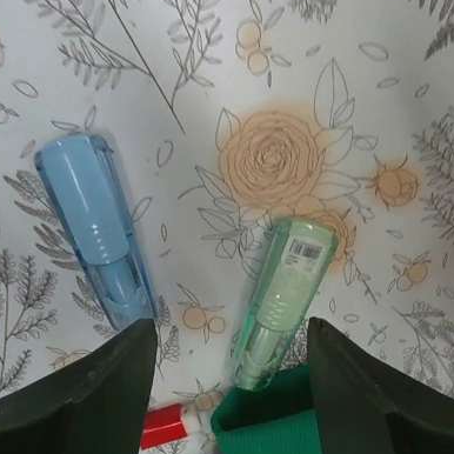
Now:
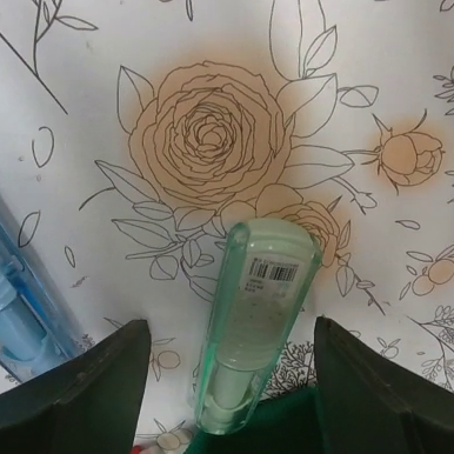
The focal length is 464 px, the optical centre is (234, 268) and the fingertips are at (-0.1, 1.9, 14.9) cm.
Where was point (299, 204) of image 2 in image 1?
[322, 211]
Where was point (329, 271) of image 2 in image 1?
[339, 263]
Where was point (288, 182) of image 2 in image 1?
[317, 195]
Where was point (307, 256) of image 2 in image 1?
[328, 243]
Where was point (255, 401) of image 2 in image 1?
[277, 366]
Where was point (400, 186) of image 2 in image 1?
[389, 205]
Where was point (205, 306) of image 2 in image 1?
[250, 282]
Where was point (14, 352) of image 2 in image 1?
[114, 296]
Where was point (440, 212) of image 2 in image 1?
[416, 227]
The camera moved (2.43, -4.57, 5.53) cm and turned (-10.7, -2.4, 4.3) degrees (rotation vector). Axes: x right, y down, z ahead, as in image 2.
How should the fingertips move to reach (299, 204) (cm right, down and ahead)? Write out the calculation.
In image 1: (322, 211)
Lens distortion: small
With the camera's turn undone = (322, 211) rotated by (10.7, 2.4, -4.3) degrees = (338, 111)
Shift in y = 111 - 204 = -93 px
Pixels from centre = 111 - 268 = -157 px
Depth = (focal length * move down - pixels from centre * move ahead) / shift = (464 * (-4.57) - (-157) * 5.53) / (-93) = (-2120.48 - (-868.21)) / (-93) = -1252.27 / (-93) = 13.5 cm
Right of the camera = (x - centre x) * depth / focal length = (299 - 234) * 13.5 / 464 = 1.9 cm
Down from the camera = (y - centre y) * depth / focal length = (204 - 268) * 13.5 / 464 = -1.9 cm
Offset = (right, down, depth) - fingertips = (1.9, -1.9, 13.5) - (-0.1, 1.9, 14.9) = (2.0, -3.8, -1.4) cm
Would closing now pinch that exact spot? no
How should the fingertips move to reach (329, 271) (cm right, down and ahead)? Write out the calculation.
In image 1: (339, 263)
Lens distortion: small
With the camera's turn undone = (339, 263) rotated by (10.7, 2.4, -4.3) degrees = (358, 166)
Shift in y = 166 - 271 = -105 px
Pixels from centre = 166 - 268 = -102 px
Depth = (focal length * move down - pixels from centre * move ahead) / shift = (464 * (-4.57) - (-102) * 5.53) / (-105) = (-2120.48 - (-564.06)) / (-105) = -1556.42 / (-105) = 14.8 cm
Right of the camera = (x - centre x) * depth / focal length = (329 - 234) * 14.8 / 464 = 3.0 cm
Down from the camera = (y - centre y) * depth / focal length = (271 - 268) * 14.8 / 464 = 0.1 cm
Offset = (right, down, depth) - fingertips = (3.0, 0.1, 14.8) - (-0.1, 1.9, 14.9) = (3.1, -1.8, -0.1) cm
Would closing now pinch that exact spot? maybe
